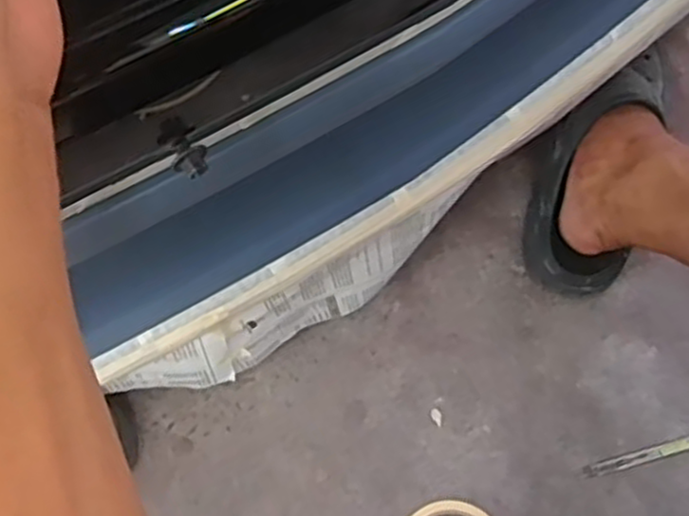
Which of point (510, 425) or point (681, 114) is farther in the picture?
point (681, 114)

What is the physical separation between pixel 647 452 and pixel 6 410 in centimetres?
64.2

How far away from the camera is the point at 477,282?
69.5cm

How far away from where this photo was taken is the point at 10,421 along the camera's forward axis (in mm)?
104

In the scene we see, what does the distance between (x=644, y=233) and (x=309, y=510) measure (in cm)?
36.4

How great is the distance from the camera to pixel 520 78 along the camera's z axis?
499 millimetres

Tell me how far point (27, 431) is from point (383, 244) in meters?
0.454

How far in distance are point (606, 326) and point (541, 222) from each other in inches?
4.62

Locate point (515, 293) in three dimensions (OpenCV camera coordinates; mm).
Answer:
(160, 33, 691)

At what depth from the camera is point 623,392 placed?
66.9 centimetres

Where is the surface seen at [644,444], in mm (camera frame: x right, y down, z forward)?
(268, 166, 655)

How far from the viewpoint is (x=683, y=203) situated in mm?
573

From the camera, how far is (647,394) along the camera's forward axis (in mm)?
668

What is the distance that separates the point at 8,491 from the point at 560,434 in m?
0.614

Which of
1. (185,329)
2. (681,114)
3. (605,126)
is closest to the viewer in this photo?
(185,329)

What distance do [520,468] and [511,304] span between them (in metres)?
0.148

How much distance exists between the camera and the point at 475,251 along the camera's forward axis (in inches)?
27.74

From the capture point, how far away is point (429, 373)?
0.668 meters

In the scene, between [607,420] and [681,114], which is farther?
[681,114]

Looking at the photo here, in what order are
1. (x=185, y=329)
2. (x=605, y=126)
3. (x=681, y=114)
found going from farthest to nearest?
(x=681, y=114), (x=605, y=126), (x=185, y=329)

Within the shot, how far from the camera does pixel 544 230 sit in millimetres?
654

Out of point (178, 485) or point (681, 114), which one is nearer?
point (178, 485)

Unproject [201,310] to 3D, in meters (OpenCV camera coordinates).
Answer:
(-0.091, 0.034, 0.475)
